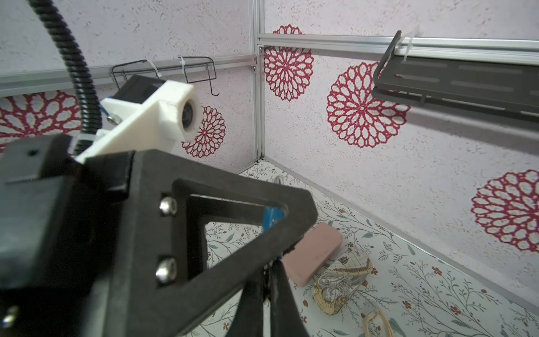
Operator: Which way do you shift the gripper sideways to widen the gap between it and the patterned hair clip located at x=341, y=284?
Robot: left
Operator: Horizontally, is the pink bar located at x=313, y=256 to the left or right of the gripper in the frame?
Robot: right
